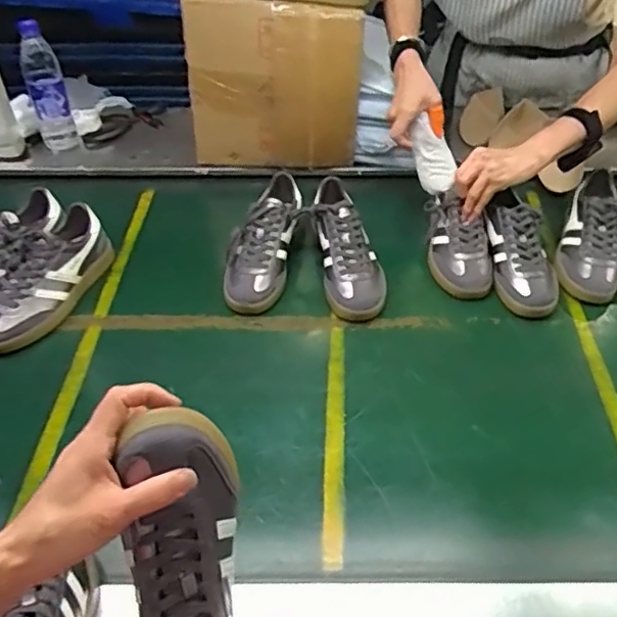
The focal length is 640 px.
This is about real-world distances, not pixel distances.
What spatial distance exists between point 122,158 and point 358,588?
0.849 metres

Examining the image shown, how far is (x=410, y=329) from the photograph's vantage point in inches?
35.24

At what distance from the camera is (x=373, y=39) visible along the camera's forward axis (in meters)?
1.173

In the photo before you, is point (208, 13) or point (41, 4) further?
point (41, 4)

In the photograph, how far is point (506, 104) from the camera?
124.1cm

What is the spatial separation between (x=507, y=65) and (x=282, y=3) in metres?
0.495

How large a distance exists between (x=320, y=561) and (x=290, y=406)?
0.198 m

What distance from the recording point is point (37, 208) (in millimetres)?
968

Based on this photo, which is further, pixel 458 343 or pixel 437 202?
pixel 437 202

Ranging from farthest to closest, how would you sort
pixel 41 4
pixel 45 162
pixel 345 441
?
pixel 41 4
pixel 45 162
pixel 345 441

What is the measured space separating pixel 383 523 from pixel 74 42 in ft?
5.345

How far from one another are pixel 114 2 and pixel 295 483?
149.2 centimetres

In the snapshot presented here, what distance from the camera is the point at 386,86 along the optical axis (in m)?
1.050

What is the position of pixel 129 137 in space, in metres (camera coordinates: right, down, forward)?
(-0.340, -0.325, 1.234)

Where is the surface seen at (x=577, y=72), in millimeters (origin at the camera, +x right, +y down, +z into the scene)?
(533, -468, 1234)

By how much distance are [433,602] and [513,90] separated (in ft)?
3.301

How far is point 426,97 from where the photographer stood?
3.103 ft

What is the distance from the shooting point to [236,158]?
1.130m

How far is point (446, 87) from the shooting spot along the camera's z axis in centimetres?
131.5

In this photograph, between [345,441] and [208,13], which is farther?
[208,13]

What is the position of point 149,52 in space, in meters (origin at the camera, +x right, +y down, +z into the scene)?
(-0.449, -0.726, 1.836)

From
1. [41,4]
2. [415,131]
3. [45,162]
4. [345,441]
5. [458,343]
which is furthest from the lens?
[41,4]

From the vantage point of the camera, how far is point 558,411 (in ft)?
2.568
